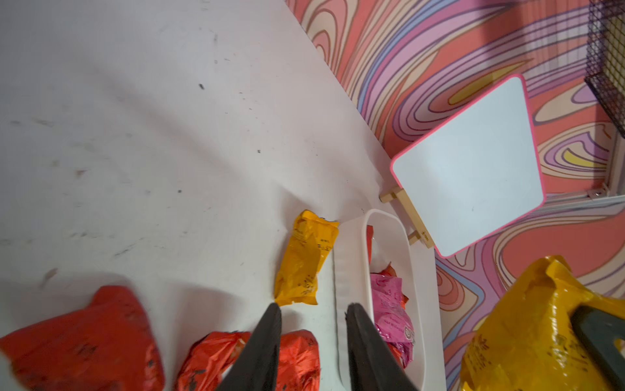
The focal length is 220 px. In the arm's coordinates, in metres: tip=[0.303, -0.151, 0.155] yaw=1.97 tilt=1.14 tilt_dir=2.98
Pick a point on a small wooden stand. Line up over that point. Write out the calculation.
Small wooden stand: at (398, 193)
Going straight down, the gripper lands at: (184, 306)
Error right in the image ≈ 0.364 m
Error up in the image ≈ 0.192 m
Image right, in the arm's axes = (cos(yaw), sin(yaw)) = (cos(1.97), sin(1.97)) = (-0.389, 0.921)
Image up, in the arm's axes = (-sin(yaw), cos(yaw)) = (-0.921, -0.389)
Move = error right · image right + error up · image up = 0.364 · (-0.389, 0.921) + 0.192 · (-0.921, -0.389) = (-0.318, 0.261) m
Target = tip + move = (0.303, -0.151) + (-0.318, 0.261) = (-0.015, 0.110) m
Distance to move = √((-0.318)² + 0.261²) = 0.411 m
Lined up before moving (within 0.02 m)? 0.411 ≥ 0.02, so no
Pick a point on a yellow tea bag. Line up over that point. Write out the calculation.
Yellow tea bag: at (315, 232)
Going straight down, the gripper lands at: (184, 306)
Error right in the image ≈ 0.102 m
Error up in the image ≈ 0.067 m
Image right, in the arm's axes = (cos(yaw), sin(yaw)) = (cos(1.97), sin(1.97)) = (-0.389, 0.921)
Image up, in the arm's axes = (-sin(yaw), cos(yaw)) = (-0.921, -0.389)
Move = error right · image right + error up · image up = 0.102 · (-0.389, 0.921) + 0.067 · (-0.921, -0.389) = (-0.101, 0.068) m
Target = tip + move = (0.303, -0.151) + (-0.101, 0.068) = (0.202, -0.083) m
Distance to move = √((-0.101)² + 0.068²) = 0.122 m
Lined up before moving (within 0.02 m)? 0.122 ≥ 0.02, so no
